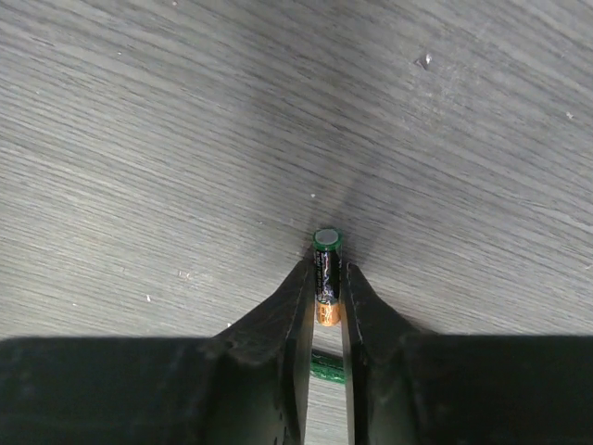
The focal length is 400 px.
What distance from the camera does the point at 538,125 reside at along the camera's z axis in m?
0.108

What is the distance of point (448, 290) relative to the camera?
0.153 m

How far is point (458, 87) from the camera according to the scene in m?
0.104

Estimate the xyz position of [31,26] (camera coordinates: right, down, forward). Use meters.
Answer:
(-0.066, -0.049, 0.106)

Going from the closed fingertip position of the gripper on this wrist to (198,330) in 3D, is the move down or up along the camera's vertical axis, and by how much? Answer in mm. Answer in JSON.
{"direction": "down", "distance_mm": 30}

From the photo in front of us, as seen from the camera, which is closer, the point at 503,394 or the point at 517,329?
the point at 503,394

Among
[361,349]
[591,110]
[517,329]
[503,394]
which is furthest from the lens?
[517,329]

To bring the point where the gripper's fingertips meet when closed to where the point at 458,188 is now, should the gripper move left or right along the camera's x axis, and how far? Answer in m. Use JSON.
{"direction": "right", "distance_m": 0.040}

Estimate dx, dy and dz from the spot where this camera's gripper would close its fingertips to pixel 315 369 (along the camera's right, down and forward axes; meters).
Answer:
(-0.003, 0.048, 0.030)

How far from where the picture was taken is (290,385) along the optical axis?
2.86 inches

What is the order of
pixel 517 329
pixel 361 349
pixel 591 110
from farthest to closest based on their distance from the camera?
1. pixel 517 329
2. pixel 591 110
3. pixel 361 349

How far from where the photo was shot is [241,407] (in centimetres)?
4.9

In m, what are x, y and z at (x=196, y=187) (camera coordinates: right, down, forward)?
(-0.032, -0.011, 0.133)

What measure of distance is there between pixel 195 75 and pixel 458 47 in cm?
6.9

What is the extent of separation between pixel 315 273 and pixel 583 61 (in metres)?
0.102

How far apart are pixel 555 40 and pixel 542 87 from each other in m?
0.012

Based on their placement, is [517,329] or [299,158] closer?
[299,158]

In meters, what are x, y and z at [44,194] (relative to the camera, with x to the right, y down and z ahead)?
(-0.082, -0.009, 0.140)

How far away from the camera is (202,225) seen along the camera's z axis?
14.3cm

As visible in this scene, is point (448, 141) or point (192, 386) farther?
point (448, 141)

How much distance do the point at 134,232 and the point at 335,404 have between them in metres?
0.141

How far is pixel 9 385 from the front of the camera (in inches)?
1.32

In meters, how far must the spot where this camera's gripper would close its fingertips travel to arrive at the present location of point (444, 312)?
0.055

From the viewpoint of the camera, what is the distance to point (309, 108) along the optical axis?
11.2 centimetres

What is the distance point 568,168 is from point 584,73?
2.9 centimetres

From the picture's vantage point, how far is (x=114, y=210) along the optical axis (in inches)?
5.58
